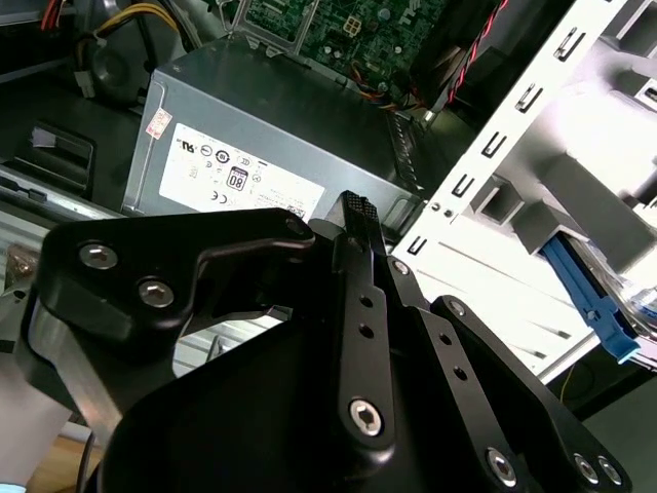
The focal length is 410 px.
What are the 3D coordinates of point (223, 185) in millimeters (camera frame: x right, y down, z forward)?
(-53, -30, 209)

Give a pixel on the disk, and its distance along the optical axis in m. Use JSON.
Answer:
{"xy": [587, 298], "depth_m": 0.293}

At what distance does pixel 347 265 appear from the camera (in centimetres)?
10.9

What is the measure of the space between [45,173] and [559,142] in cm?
37.0

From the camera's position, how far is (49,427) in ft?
1.28

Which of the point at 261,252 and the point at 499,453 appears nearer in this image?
the point at 499,453

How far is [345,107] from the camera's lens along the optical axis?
0.884 ft

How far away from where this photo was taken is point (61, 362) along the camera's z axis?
72 millimetres

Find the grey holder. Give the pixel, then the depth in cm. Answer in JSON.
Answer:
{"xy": [575, 205], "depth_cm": 30.7}

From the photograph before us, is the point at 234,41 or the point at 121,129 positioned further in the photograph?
the point at 121,129

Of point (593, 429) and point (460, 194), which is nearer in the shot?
point (460, 194)

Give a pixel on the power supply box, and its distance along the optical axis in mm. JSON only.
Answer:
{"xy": [258, 154], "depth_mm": 199}

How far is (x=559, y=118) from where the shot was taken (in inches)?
12.94

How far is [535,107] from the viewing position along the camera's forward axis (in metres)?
0.16

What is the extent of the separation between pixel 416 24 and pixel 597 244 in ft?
0.65

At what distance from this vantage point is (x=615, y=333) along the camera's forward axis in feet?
0.85

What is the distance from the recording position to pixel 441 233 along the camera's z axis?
0.20m

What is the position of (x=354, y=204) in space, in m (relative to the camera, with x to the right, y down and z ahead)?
(0.010, -0.014, 0.146)

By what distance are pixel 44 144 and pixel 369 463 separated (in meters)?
0.23

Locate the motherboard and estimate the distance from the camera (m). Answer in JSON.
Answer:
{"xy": [349, 25], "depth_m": 0.280}

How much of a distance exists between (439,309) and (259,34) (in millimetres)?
246
